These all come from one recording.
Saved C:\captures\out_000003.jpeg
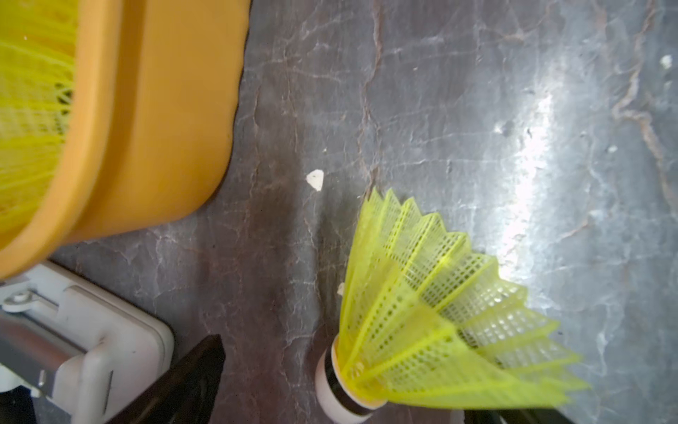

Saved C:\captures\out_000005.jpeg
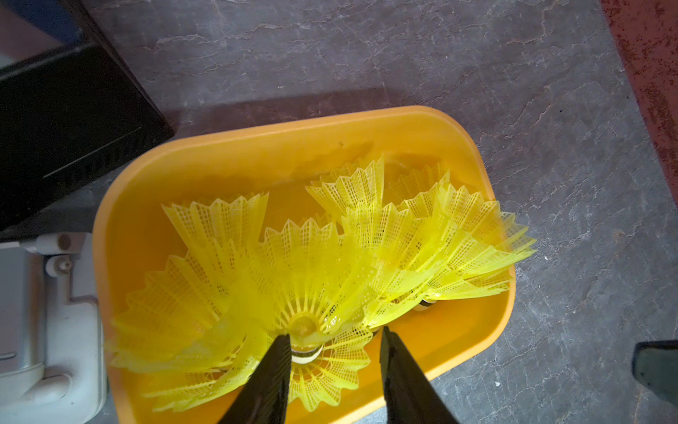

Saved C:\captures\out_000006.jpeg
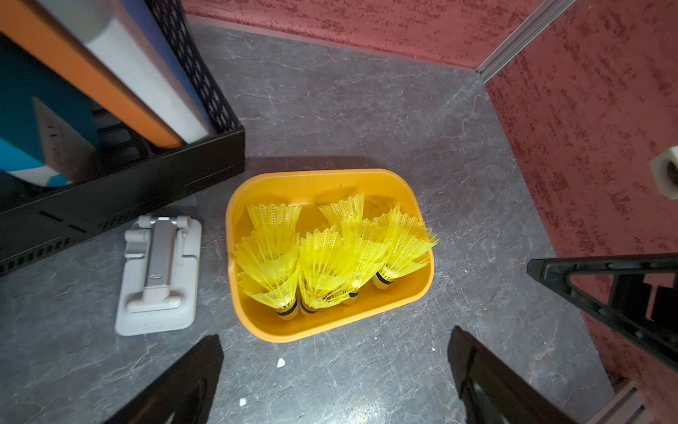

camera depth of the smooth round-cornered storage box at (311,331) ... 0.234 m.
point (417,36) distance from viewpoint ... 0.537 m.
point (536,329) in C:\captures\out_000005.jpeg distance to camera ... 0.252 m.
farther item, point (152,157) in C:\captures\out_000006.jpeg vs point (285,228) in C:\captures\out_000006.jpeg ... Point (285,228) in C:\captures\out_000006.jpeg.
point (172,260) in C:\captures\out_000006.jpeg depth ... 0.249 m.
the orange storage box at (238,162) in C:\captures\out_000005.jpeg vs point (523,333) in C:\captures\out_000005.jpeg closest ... The orange storage box at (238,162) in C:\captures\out_000005.jpeg.
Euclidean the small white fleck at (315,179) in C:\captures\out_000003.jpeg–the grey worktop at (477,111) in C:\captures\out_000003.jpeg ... 0.070 m.
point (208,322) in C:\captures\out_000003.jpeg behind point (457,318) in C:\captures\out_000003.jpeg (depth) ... 0.030 m.
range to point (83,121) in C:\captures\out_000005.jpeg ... 0.132 m.
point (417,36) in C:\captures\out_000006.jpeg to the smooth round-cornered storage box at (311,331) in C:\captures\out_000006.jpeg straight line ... 0.603 m.
